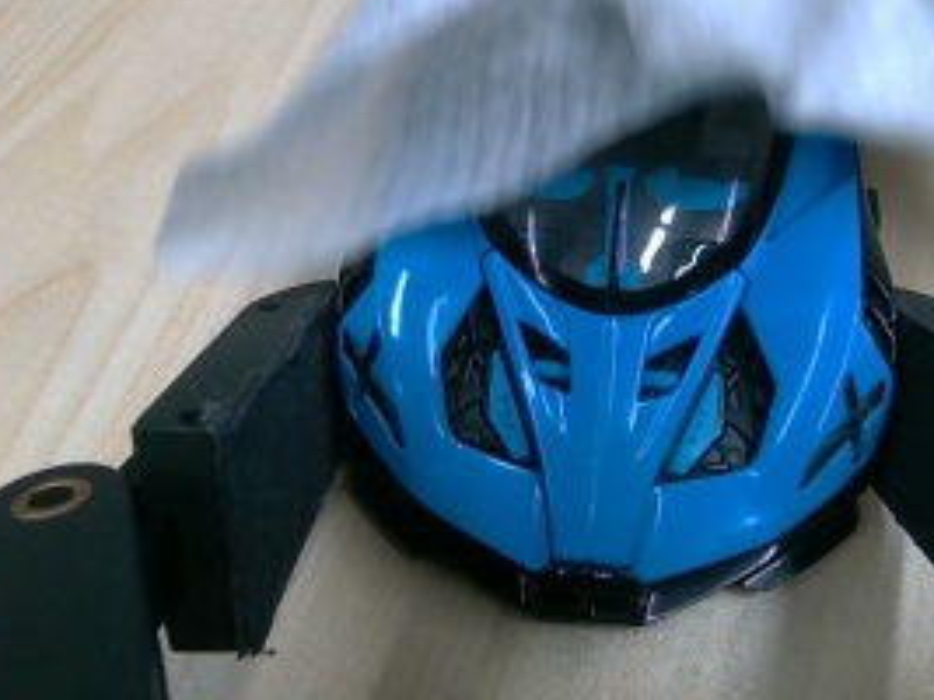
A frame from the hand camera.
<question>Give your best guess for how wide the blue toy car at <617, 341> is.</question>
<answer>approximately 6.0 centimetres</answer>
